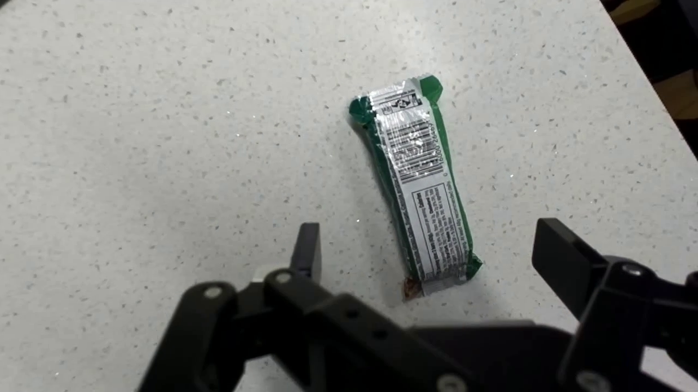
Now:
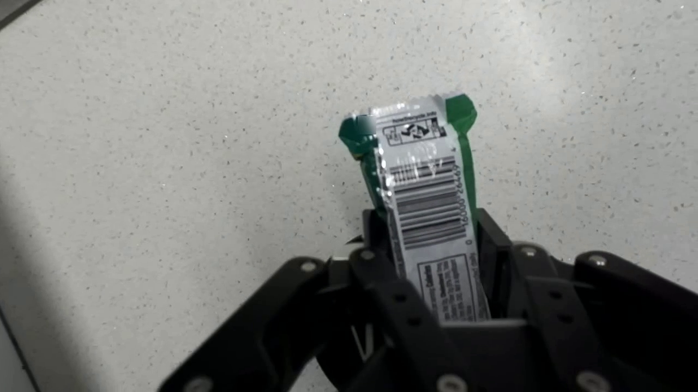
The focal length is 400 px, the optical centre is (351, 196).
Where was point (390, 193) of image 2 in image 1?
moved
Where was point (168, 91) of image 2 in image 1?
[16, 258]
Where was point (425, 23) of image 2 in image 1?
[322, 126]
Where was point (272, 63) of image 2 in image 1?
[149, 201]
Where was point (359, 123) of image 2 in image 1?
moved
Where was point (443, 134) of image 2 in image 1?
moved
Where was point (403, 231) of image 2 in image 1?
moved
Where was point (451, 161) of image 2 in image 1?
moved
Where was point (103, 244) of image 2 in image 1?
out of view
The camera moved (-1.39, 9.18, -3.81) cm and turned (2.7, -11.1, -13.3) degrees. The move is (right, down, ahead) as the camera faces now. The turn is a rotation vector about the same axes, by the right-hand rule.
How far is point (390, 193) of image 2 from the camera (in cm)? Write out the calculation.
In image 1: it moved, so can't triangulate
Estimated depth ≈ 14.7 cm
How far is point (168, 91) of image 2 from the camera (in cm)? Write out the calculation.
In image 1: (16, 258)
Lens distortion: small
With the camera's turn undone = (16, 258) rotated by (-2.7, 11.1, 13.3) degrees = (123, 207)
Parallax in y = 207 - 91 = 116 px
Pixels from centre = 207 - 196 = 11 px
Depth = (focal length · move down - pixels from centre · move ahead) / parallax = (400 · 9.18 - 11 · (-3.81)) / 116 = (3672 - (-41.91)) / 116 = 3713.91 / 116 = 32.0 cm
